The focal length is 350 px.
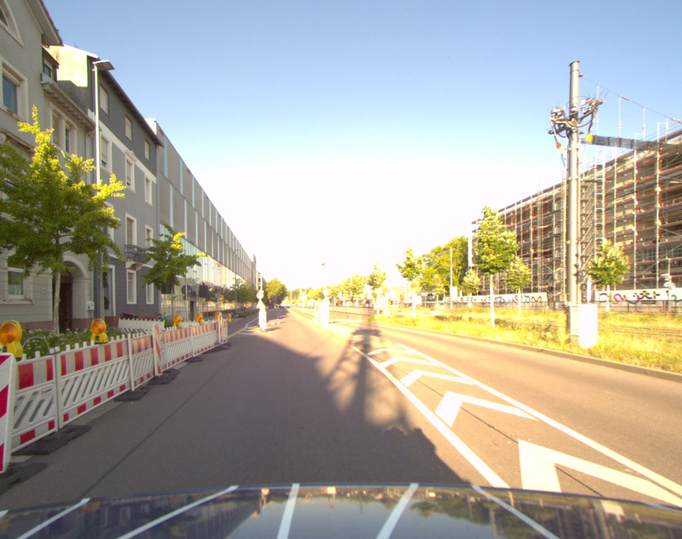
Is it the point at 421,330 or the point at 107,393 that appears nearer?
the point at 107,393

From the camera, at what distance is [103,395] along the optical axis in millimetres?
4740

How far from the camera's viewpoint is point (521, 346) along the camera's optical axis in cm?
1192

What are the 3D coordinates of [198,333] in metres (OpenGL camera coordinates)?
(-4.56, -2.03, -10.44)

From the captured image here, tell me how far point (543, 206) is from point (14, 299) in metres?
79.9

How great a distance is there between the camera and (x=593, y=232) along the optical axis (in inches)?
2173

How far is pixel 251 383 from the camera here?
23.6ft

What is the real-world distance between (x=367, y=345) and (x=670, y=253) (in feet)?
167

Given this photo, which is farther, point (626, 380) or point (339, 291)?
point (339, 291)

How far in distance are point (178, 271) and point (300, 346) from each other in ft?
29.9

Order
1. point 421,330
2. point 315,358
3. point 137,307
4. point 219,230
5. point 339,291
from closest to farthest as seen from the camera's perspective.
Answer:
point 315,358
point 421,330
point 137,307
point 219,230
point 339,291

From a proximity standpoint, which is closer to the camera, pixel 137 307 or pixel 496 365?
pixel 496 365

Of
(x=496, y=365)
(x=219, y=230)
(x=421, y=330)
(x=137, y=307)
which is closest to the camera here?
(x=496, y=365)

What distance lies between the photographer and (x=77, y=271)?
16.3 metres

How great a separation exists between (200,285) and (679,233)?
2209 inches

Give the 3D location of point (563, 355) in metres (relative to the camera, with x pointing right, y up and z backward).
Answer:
(5.82, -2.35, -10.04)

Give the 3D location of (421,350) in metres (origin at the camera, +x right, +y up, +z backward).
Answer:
(2.64, -2.79, -12.10)

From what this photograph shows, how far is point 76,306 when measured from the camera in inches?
647

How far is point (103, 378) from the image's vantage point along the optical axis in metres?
4.80

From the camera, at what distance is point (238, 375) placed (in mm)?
8102

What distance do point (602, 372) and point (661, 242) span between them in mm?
49530

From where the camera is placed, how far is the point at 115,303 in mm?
19700

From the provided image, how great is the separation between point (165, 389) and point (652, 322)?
1172 inches
